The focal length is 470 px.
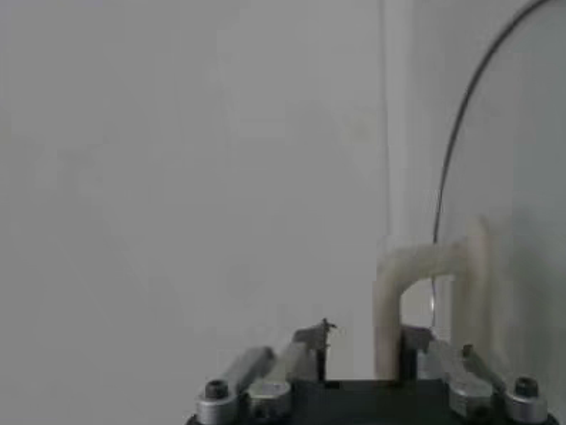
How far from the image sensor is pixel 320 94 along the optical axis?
538 mm

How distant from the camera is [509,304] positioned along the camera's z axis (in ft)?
0.764

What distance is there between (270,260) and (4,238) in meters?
0.284

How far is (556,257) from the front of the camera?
185mm

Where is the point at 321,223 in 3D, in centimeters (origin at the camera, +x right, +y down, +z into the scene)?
(4.6, 1.3, 53.9)

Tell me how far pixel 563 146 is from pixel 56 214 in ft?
1.652

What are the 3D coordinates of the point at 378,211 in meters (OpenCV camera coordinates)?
(0.112, -0.001, 0.537)

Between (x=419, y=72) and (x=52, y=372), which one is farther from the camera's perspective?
(x=52, y=372)

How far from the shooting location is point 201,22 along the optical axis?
535 millimetres

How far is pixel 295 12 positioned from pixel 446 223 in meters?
0.329

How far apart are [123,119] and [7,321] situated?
25.1 cm

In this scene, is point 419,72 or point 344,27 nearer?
point 419,72

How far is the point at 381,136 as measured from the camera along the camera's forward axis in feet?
1.737

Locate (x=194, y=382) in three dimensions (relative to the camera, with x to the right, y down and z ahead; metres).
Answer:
(-0.098, 0.191, 0.533)

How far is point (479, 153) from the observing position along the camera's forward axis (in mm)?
266

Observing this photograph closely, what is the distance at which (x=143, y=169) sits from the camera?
53.5 centimetres

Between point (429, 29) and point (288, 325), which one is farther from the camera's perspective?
point (288, 325)

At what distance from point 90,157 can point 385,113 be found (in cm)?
32.7

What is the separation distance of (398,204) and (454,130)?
0.177m

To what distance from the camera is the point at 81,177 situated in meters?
0.533

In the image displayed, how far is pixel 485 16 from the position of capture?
253mm
